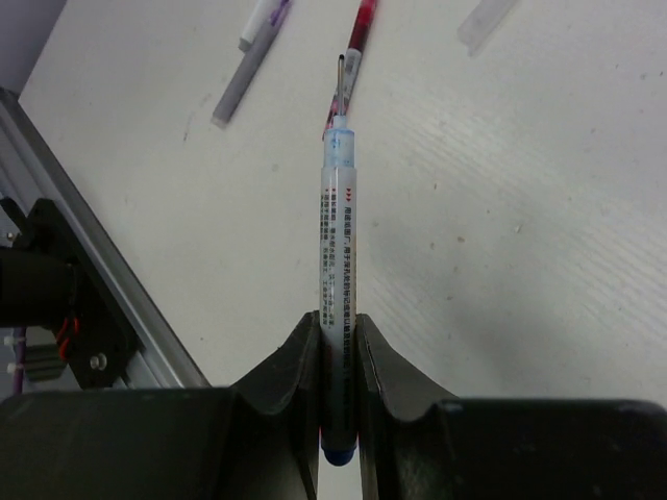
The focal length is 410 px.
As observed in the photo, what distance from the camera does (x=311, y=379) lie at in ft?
0.300

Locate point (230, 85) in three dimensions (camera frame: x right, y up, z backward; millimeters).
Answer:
(-80, 123, -293)

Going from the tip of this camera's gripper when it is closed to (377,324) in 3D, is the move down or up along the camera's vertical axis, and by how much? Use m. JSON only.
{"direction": "down", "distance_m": 0.021}

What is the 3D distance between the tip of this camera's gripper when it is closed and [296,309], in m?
0.117

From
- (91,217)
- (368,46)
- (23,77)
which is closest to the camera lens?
(368,46)

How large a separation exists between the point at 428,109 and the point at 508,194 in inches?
2.65

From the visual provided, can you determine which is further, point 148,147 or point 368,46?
point 148,147

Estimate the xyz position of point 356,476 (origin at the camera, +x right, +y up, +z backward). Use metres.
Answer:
(0.009, -0.126, -0.234)

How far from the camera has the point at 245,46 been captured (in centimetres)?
29.2

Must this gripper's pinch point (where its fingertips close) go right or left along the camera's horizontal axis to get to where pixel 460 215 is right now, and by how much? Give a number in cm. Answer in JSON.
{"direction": "right", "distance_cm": 6.5}

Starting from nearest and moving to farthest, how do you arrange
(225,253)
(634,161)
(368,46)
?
(634,161)
(368,46)
(225,253)

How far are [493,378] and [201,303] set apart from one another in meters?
0.203

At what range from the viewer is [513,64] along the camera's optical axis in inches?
8.44

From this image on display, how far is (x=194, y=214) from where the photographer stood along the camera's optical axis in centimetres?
31.1

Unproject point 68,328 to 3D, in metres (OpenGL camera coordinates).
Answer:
(-0.226, -0.060, -0.335)

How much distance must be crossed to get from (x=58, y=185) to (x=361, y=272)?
0.328 meters

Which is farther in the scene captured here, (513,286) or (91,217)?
(91,217)

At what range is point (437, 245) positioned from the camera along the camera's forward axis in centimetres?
22.4

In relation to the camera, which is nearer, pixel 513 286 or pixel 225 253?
pixel 513 286

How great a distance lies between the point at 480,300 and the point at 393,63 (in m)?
0.150

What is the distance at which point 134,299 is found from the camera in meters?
0.328

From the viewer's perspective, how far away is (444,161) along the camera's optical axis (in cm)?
22.7

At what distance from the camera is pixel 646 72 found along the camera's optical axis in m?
0.187

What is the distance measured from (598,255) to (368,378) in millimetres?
154

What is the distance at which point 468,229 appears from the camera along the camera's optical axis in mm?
218

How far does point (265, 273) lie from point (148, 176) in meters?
0.149

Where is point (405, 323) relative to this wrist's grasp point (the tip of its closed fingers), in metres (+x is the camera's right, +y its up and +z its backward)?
(0.037, -0.019, -0.079)
